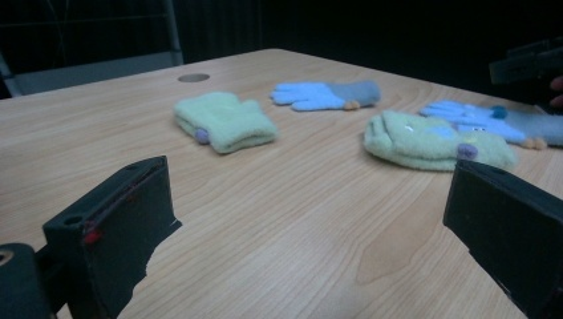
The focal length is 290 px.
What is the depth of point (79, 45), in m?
1.452
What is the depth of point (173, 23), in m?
1.524
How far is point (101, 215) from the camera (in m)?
0.062
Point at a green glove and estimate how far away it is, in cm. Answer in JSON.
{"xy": [226, 122], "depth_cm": 27.0}
